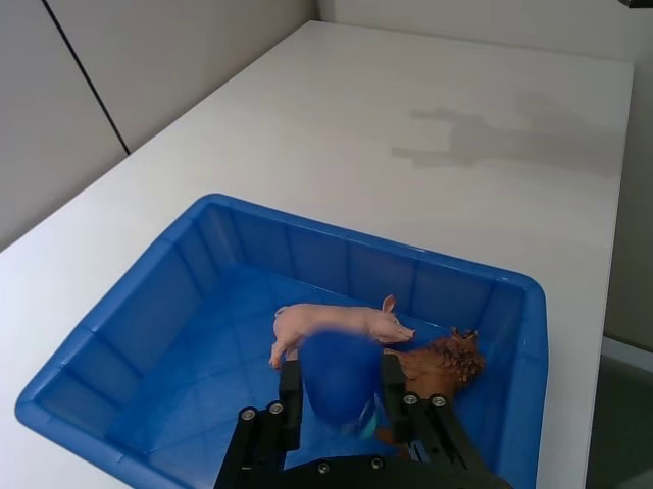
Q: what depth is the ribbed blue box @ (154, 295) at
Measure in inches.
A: I'd estimate 10.6 in.
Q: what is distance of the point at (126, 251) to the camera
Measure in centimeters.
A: I'd say 35.7 cm.
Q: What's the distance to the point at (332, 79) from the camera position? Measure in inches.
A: I'd say 21.8 in.
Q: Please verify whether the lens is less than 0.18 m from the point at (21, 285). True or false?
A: false
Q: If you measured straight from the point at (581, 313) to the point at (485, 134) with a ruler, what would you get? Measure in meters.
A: I get 0.229 m.
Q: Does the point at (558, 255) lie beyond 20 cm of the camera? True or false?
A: true
